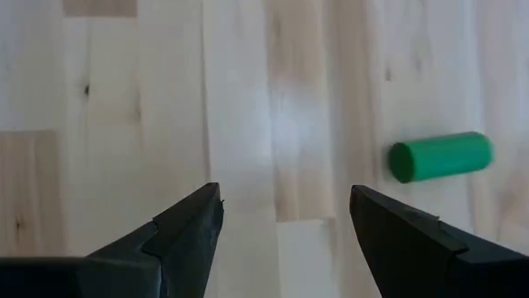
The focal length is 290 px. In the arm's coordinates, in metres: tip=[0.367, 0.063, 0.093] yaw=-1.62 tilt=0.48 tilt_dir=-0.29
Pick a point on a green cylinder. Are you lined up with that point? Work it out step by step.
Green cylinder: pixel (458, 153)
Going straight down, the gripper lands at: (259, 186)
Gap right in the image ~ 0.133 m
Gap up in the image ~ 0.023 m
Image right, in the arm's axes = (cos(yaw), sin(yaw)) = (cos(-1.62), sin(-1.62)) = (-0.049, -0.999)
Image up, in the arm's axes = (-sin(yaw), cos(yaw)) = (0.999, -0.049)
Move = gap right * image right + gap up * image up = 0.133 * (-0.049, -0.999) + 0.023 * (0.999, -0.049) = (0.016, -0.134) m
New position = tip + move = (0.367, 0.063) + (0.016, -0.134) = (0.383, -0.071) m
Length of the move = sqrt(0.016**2 + (-0.134)**2) = 0.135 m
Lined up (within 0.02 m)? 0.135 >= 0.02, so no
